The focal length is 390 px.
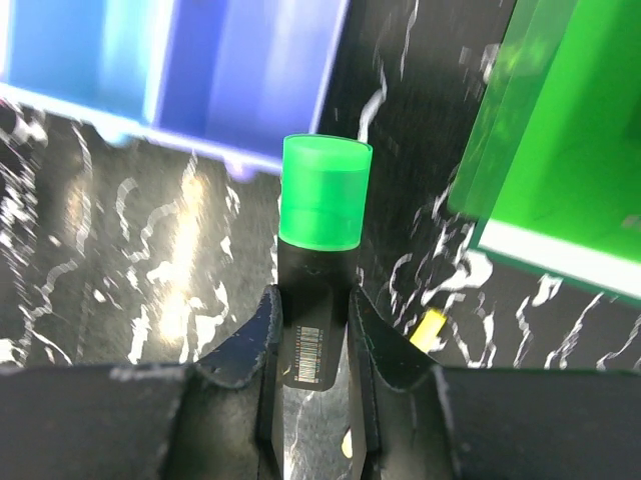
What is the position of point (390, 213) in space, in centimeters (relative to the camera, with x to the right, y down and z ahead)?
(4.2, -2.0, 25.4)

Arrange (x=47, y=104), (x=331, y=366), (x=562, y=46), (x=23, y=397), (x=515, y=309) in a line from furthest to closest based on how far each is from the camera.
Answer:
(x=515, y=309), (x=562, y=46), (x=47, y=104), (x=331, y=366), (x=23, y=397)

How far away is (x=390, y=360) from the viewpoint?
0.08 meters

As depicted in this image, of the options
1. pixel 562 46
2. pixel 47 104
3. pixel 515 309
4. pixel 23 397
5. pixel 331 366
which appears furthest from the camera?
pixel 515 309

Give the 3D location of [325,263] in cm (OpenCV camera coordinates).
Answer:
(0.0, 0.6, 12.2)

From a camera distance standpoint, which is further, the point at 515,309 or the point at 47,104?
the point at 515,309

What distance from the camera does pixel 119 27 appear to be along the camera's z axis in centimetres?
23.7

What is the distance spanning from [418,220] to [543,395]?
8.93 inches

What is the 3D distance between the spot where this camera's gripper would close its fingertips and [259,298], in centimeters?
13.1

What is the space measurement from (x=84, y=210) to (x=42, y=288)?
0.07 metres

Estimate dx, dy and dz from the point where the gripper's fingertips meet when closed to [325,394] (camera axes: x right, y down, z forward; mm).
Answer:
(2, 90, 134)

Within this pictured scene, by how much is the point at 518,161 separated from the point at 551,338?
0.402ft

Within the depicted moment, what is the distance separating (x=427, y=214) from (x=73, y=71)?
0.23 metres

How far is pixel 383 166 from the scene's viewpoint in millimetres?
249

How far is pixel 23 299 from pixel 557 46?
393mm

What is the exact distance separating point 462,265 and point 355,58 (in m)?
0.15

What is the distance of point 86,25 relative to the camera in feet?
0.73

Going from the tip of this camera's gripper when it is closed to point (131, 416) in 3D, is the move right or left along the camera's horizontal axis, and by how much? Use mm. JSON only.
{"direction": "left", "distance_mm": 19}

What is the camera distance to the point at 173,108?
0.19m

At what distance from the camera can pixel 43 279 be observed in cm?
28.0

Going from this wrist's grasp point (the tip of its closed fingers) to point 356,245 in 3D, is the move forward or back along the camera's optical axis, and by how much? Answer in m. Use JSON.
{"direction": "back", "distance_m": 0.024}

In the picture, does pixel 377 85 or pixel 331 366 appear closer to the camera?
pixel 331 366

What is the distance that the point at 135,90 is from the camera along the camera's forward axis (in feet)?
0.80

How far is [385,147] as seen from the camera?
24.6 centimetres

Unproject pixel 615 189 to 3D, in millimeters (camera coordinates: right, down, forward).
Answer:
(177, -33, 236)

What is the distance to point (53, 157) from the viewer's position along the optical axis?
0.26 metres

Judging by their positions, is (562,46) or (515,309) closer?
(562,46)
